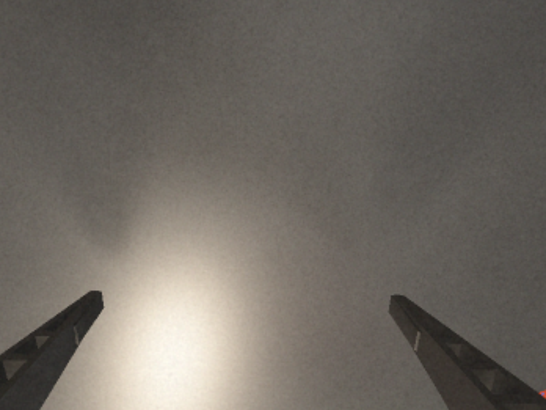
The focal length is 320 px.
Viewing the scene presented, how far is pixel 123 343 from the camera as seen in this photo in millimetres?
148

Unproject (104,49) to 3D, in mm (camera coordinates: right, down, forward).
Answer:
(-55, -51, 99)

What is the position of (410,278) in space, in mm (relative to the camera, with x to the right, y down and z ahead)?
(63, 34, 159)

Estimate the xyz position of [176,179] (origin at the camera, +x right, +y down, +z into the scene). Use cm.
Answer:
(-3.8, -1.0, 12.1)

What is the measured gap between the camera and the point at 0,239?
11.8 centimetres

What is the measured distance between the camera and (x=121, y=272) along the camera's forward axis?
0.436 feet

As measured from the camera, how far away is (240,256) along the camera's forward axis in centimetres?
13.9

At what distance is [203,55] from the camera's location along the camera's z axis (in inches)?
4.16

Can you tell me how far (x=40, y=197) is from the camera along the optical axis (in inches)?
4.49

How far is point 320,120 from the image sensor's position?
12.2 cm

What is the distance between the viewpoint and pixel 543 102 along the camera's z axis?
5.28 inches

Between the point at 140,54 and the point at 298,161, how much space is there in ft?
0.220

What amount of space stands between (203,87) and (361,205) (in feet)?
0.257

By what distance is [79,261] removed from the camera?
127mm
